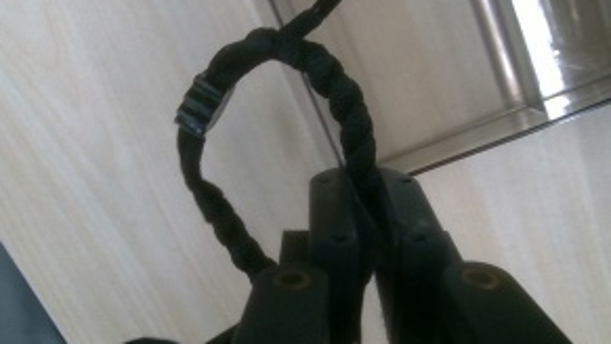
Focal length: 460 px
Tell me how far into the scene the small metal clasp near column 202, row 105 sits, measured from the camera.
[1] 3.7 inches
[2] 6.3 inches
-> 1
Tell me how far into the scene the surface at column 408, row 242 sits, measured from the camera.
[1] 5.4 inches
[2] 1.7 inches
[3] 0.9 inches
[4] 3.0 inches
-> 4
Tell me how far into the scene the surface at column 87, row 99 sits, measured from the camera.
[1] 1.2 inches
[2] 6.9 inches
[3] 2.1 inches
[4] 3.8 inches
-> 2
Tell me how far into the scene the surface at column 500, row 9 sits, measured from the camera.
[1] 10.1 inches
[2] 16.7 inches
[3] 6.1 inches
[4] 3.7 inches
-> 3
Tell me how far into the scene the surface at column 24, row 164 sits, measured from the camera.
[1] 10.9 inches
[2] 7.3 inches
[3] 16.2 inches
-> 2
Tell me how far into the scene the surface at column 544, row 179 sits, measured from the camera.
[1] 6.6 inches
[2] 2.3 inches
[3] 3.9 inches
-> 1
